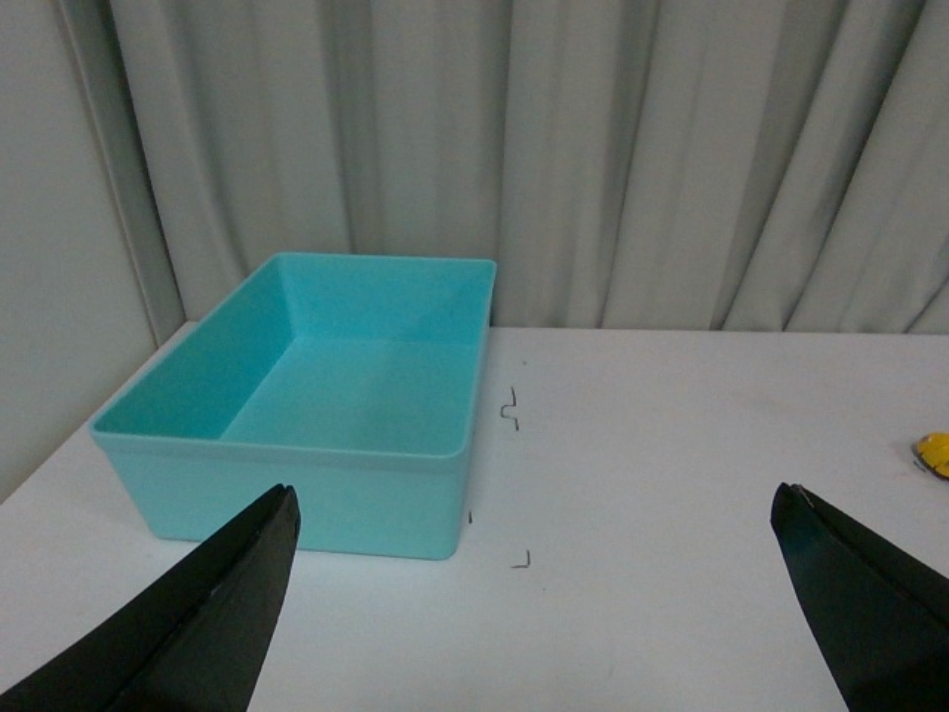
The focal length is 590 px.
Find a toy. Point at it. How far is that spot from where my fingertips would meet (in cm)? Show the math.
Where the fingertips would meet: pixel (525, 489), depth ≈ 10.2 cm
Toy: pixel (934, 454), depth ≈ 49.4 cm
Forward = object depth - fingertip depth = 49.4 - 10.2 = 39.2 cm
Right of the fingertips ≈ 38.0 cm
Down from the fingertips ≈ 5.4 cm
Straight-line distance = sqrt(forward^2 + right^2 + down^2) = sqrt(39.2^2 + 38.0^2 + 5.4^2) = 54.9 cm
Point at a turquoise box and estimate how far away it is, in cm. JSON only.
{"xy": [321, 399], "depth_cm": 56.9}
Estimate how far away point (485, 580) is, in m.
0.395
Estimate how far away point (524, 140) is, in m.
0.555
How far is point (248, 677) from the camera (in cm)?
8.5
